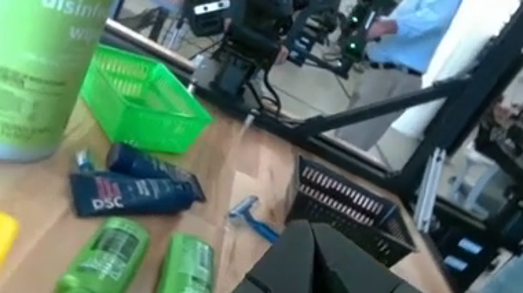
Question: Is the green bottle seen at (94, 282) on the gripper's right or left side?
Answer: left

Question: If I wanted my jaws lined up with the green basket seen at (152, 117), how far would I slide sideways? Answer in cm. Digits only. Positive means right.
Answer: -13.3

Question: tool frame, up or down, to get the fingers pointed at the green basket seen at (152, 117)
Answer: down

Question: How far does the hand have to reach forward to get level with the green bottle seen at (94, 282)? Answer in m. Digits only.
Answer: 0.138

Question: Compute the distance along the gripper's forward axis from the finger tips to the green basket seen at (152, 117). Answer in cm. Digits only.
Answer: 36.7

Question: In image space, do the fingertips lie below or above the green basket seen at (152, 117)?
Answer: below

